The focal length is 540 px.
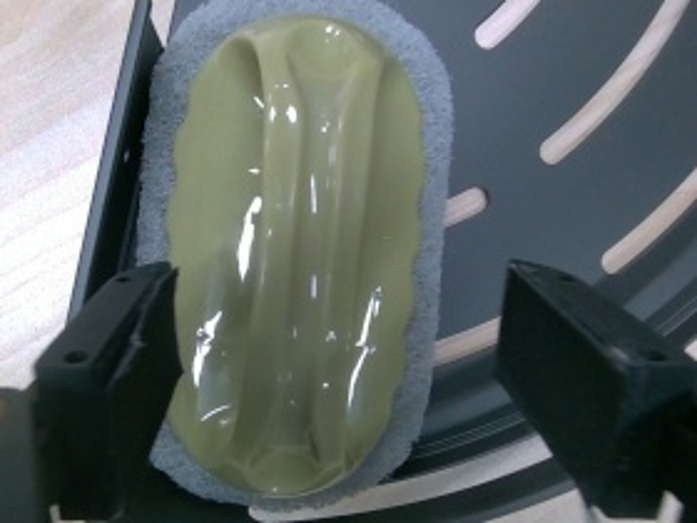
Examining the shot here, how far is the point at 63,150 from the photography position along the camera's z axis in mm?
148

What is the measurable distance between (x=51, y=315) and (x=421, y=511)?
0.117m

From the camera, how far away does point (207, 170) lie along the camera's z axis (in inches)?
4.16

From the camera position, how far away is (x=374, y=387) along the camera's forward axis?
0.429 ft

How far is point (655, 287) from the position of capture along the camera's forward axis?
185 mm

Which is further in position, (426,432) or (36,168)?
(426,432)

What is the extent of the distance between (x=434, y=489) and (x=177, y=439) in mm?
88

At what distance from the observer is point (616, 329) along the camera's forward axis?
0.262 feet

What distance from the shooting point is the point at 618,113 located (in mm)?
180

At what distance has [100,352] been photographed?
0.067 metres

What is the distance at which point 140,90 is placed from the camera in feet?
0.365

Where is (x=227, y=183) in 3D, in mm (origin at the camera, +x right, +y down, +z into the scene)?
(-24, -15, 105)

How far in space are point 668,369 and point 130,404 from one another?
0.070 meters

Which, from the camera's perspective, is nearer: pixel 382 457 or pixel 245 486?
pixel 245 486

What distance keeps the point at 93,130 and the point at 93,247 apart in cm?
5.2

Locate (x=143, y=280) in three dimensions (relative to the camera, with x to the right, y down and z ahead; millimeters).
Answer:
(-34, 3, 87)

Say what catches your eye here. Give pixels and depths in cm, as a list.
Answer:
- dark grey quarter-round slotted rack (633,115): 18.1 cm

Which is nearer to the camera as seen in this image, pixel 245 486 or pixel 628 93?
pixel 245 486
